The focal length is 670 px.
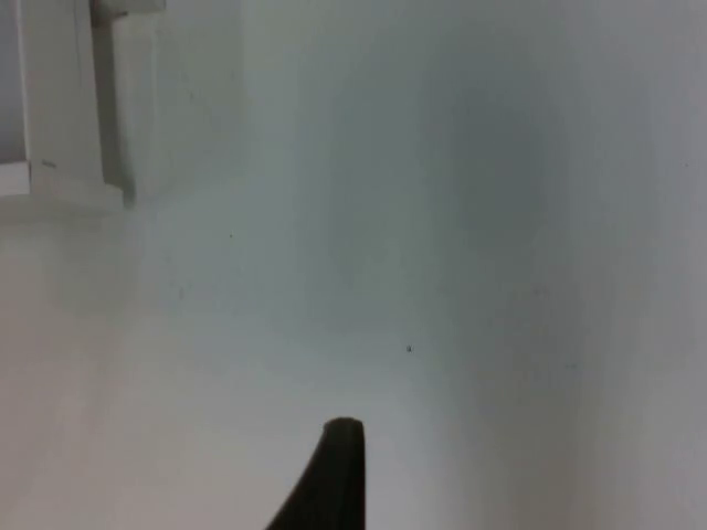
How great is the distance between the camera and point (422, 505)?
313 mm

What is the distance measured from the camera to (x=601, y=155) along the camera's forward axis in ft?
1.02

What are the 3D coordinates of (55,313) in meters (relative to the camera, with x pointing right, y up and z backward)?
(-0.147, -0.014, -0.337)

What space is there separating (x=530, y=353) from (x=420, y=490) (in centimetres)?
8.1

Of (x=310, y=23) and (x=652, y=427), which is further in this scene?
(x=310, y=23)

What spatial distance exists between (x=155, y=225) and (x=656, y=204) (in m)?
0.24

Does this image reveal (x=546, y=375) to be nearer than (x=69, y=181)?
No

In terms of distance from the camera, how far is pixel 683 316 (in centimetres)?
30.3

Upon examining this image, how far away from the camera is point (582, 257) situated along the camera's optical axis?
12.17 inches

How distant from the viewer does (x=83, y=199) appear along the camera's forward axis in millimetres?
288

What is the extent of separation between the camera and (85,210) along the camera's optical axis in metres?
0.31

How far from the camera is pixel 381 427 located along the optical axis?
0.32m

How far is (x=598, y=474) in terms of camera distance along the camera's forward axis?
30.5 cm

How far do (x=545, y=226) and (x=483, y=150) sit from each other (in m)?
0.05

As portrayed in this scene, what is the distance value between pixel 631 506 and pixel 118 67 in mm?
319

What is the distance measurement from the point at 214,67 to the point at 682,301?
0.24 meters

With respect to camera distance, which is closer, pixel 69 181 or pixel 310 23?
pixel 69 181

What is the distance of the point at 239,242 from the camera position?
1.076 ft

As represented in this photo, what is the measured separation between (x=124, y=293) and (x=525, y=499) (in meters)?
0.21

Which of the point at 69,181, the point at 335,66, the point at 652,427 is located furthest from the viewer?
the point at 335,66

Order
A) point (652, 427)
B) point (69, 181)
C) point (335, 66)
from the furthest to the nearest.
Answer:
point (335, 66), point (652, 427), point (69, 181)

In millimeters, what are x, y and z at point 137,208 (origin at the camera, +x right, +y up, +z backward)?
(-106, 38, -335)

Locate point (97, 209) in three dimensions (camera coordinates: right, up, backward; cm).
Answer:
(-11.6, 3.4, -31.0)
